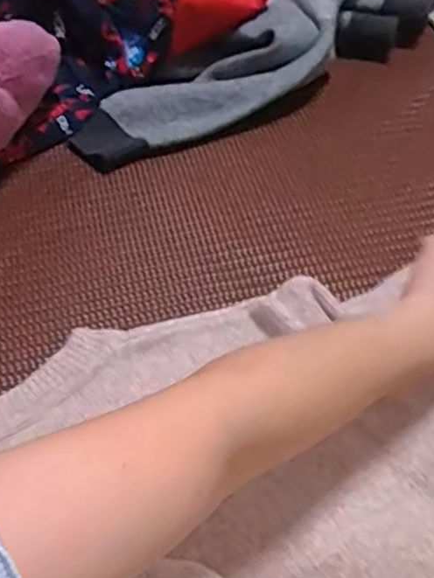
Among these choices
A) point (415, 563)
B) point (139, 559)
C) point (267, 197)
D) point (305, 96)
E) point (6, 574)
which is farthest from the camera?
point (305, 96)

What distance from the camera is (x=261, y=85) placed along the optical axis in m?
0.737

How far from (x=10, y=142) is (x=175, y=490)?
48.9 centimetres

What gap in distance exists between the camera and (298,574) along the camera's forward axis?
0.425 meters

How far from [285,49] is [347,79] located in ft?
0.332

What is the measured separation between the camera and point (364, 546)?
1.432 feet

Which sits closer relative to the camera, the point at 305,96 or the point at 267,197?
the point at 267,197

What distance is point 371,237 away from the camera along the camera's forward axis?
0.654 meters

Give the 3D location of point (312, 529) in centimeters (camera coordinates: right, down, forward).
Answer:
(5.9, 15.3, 43.7)

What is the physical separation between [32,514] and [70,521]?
0.016m

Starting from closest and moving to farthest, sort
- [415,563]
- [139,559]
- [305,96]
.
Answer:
[139,559]
[415,563]
[305,96]

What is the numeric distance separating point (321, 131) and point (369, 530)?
0.447 meters

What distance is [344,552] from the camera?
0.432 m

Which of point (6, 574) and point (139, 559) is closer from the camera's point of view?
point (6, 574)

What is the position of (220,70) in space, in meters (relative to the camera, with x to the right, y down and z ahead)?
(0.001, -0.246, 0.751)

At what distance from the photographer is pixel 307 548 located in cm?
43.1

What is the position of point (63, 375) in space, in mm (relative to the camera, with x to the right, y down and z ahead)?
(-120, 67, 505)

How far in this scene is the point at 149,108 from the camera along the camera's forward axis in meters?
0.706

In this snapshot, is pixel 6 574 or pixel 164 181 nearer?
pixel 6 574

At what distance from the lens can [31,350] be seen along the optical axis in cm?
53.5

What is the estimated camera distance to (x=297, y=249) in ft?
2.082

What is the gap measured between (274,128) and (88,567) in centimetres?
57.1

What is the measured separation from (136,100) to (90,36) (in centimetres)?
10.2
